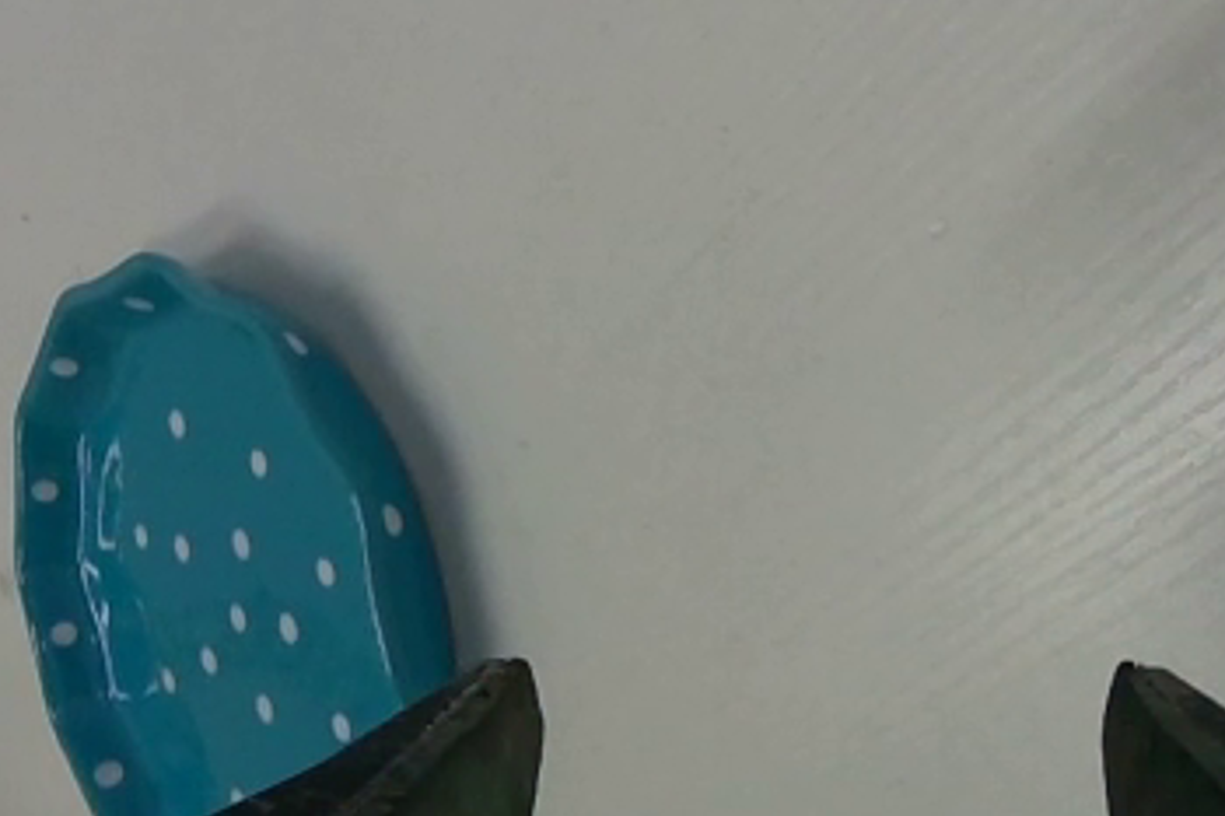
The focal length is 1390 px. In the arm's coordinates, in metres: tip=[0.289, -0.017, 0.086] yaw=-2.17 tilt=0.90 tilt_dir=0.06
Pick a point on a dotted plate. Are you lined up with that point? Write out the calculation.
Dotted plate: pixel (232, 586)
Going straight down, the gripper lands at: (1148, 547)
Gap right in the picture ≈ -0.262 m
Gap up in the picture ≈ -0.044 m
Picture right, in the arm's axes = (cos(yaw), sin(yaw)) = (cos(-2.17), sin(-2.17)) = (-0.564, -0.826)
Picture up, in the arm's axes = (-sin(yaw), cos(yaw)) = (0.826, -0.564)
Move = gap right · picture right + gap up · picture up = -0.262 · (-0.564, -0.826) + (-0.044) · (0.826, -0.564) = (0.111, 0.241) m
New position = tip + move = (0.289, -0.017) + (0.111, 0.241) = (0.400, 0.224) m
Length of the move = √(0.111² + 0.241²) = 0.265 m
Lined up (within 0.02 m)? 0.265 ≥ 0.02, so no
